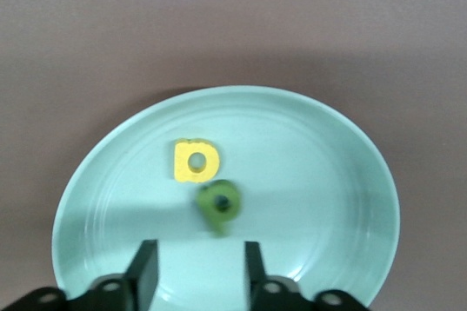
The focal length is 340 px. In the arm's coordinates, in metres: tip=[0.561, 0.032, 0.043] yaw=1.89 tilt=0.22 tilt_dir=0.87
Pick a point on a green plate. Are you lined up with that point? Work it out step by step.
Green plate: at (312, 180)
Where the gripper would land: (198, 214)
Error right in the picture ~ 0.071 m
Error up in the picture ~ 0.020 m
Picture right, in the arm's axes = (cos(yaw), sin(yaw)) = (cos(1.89), sin(1.89)) = (-0.314, 0.949)
Picture up, in the arm's axes = (-sin(yaw), cos(yaw)) = (-0.949, -0.314)
Move = error right * picture right + error up * picture up = 0.071 * (-0.314, 0.949) + 0.020 * (-0.949, -0.314) = (-0.041, 0.061) m
New position = tip + move = (0.561, 0.032) + (-0.041, 0.061) = (0.520, 0.093) m
Length of the move = sqrt((-0.041)**2 + 0.061**2) = 0.073 m
Lined up (within 0.02 m)? 0.073 >= 0.02, so no
